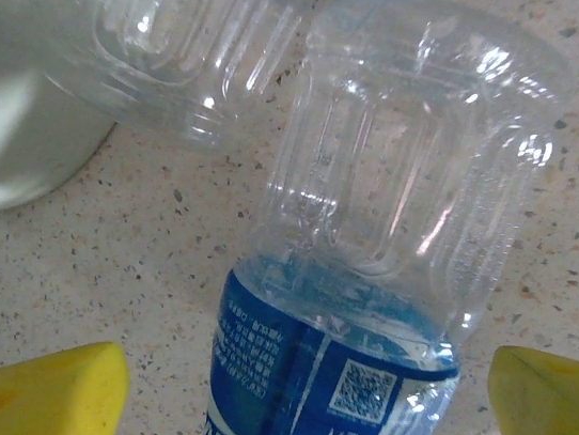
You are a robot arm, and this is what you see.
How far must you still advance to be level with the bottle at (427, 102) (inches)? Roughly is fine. 3in
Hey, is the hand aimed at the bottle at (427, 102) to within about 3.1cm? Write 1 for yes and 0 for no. 0
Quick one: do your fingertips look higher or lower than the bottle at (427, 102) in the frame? lower
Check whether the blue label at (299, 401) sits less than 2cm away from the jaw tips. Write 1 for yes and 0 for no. 1
